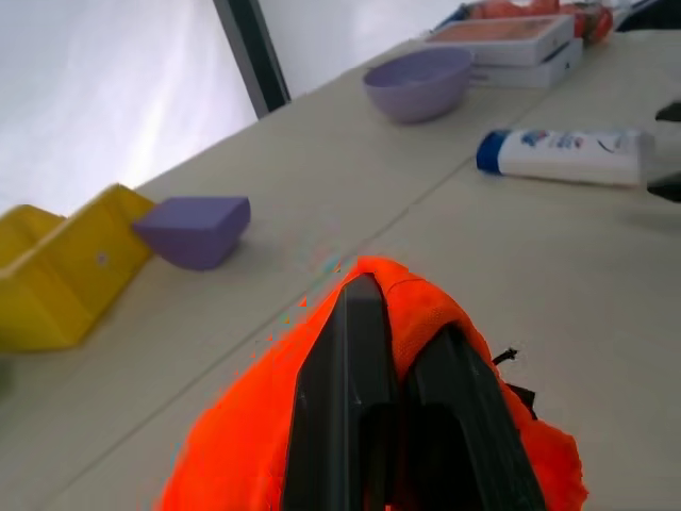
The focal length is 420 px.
Prompt: Measured from the camera, is the surface at [90, 467] farther than the surface at [158, 79]?
(1) No
(2) Yes
Response: 1

Prompt: Which of the surface at [57, 160] and the surface at [228, 60] is the camera farther from?
(1) the surface at [57, 160]
(2) the surface at [228, 60]
Response: 2

Prompt: what depth is the surface at [92, 217] at
(1) 105 mm
(2) 197 mm
(3) 371 mm
Response: 3

Prompt: What distance is the surface at [293, 72] from the camera at?
(1) 3301 mm
(2) 2209 mm
(3) 990 mm
(4) 1479 mm
Response: 3

Prompt: Checking: how far is the surface at [343, 254] from my camera right now?
(1) 125 mm
(2) 76 mm
(3) 336 mm
(4) 205 mm
Response: 3

Prompt: Q: distance between the surface at [57, 160] and the surface at [90, 467]?
(1) 2909 mm
(2) 1438 mm
(3) 711 mm
(4) 5885 mm
Response: 3

